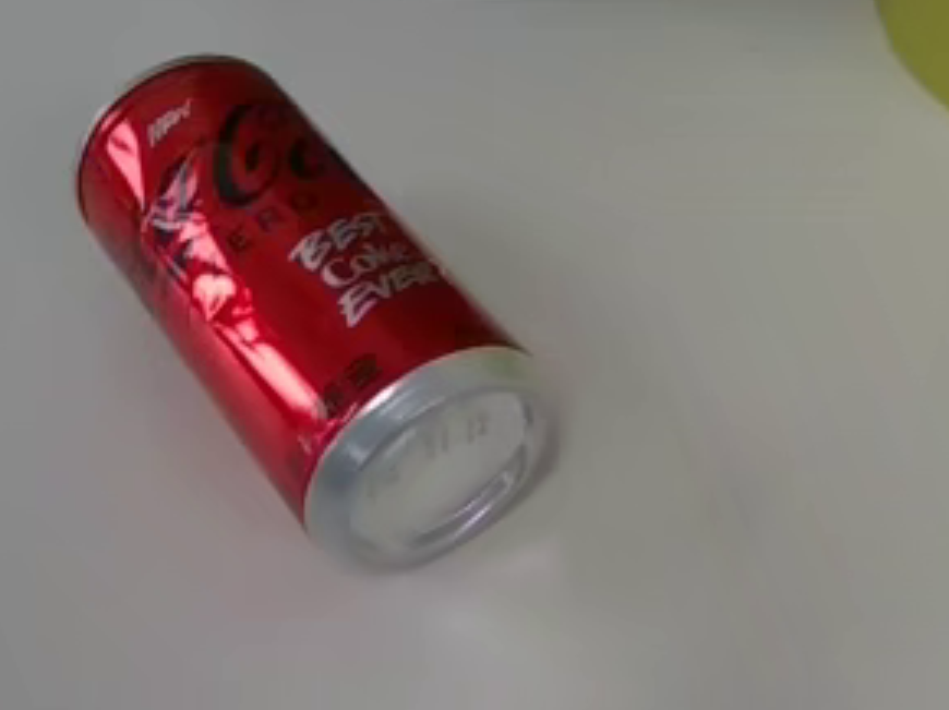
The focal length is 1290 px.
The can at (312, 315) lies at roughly 8.8 in from the camera.
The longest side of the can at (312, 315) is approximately 4.4 in.
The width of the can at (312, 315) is 1.9 in.
